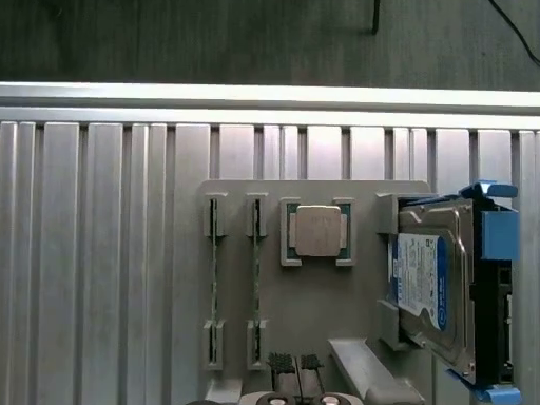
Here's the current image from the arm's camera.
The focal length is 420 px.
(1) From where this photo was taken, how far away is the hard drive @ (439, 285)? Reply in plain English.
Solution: Seen from the camera, the hard drive @ (439, 285) lies at a depth of 259 mm.
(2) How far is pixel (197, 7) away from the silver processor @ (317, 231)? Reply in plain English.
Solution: The estimated distance from the silver processor @ (317, 231) to pixel (197, 7) is 1105 mm.
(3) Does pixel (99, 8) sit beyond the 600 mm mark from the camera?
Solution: yes
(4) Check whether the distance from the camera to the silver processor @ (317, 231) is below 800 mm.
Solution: yes
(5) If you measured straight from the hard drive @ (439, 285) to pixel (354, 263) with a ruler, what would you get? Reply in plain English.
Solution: The 3D distance between the hard drive @ (439, 285) and pixel (354, 263) comes to 102 mm.
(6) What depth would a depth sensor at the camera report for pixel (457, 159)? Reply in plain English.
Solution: The estimated depth of pixel (457, 159) from the camera is 382 mm.
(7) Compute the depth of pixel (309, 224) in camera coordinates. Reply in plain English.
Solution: The range from the camera to pixel (309, 224) is 355 mm.
